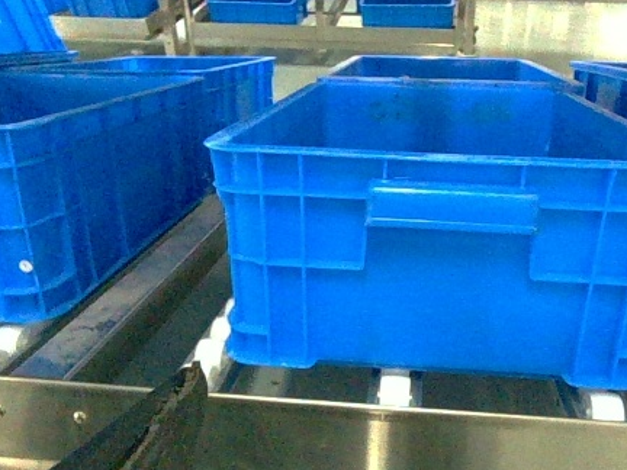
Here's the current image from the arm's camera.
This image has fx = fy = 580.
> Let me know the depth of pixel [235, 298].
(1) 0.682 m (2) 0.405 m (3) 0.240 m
(2)
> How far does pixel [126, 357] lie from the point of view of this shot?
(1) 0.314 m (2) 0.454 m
(2)
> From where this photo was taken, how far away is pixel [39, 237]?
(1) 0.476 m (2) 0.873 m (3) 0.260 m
(1)
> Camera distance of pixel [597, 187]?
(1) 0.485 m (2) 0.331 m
(2)
